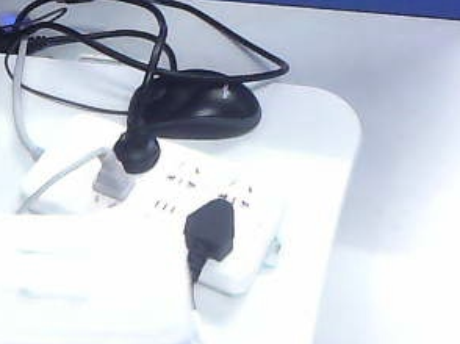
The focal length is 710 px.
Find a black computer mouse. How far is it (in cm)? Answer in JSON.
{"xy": [183, 108], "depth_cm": 58.2}
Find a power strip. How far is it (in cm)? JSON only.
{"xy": [186, 175], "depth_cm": 53.1}
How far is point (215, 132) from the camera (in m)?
0.584
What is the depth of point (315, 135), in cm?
58.8
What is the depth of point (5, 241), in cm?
9.4
